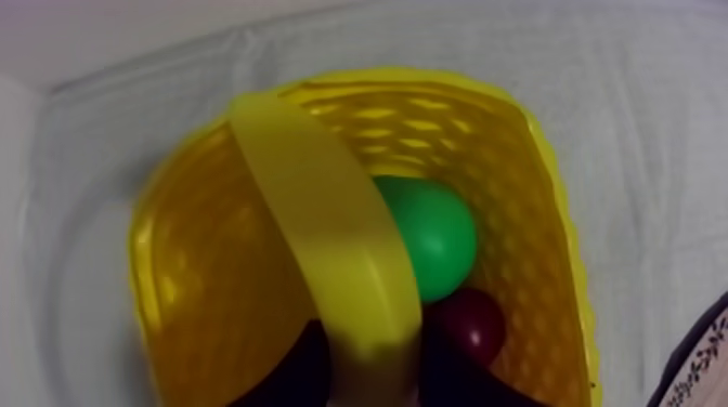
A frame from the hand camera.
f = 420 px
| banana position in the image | banana not found |
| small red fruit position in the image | (x=469, y=325) |
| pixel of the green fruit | (x=436, y=232) |
